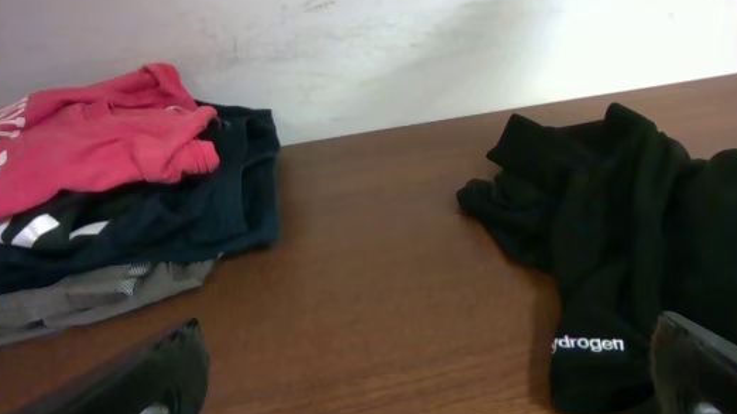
**Is the hand placed to the left of the small white logo located at (569, 344)?**
Yep

**Considering only the vertical axis of the image, is the fabric located at (106, 291) down or up from the cloth located at (89, 139)?**
Down

**With the small white logo located at (569, 344) as the reference, is the cloth located at (89, 139) to its left or right in the image?**
Left

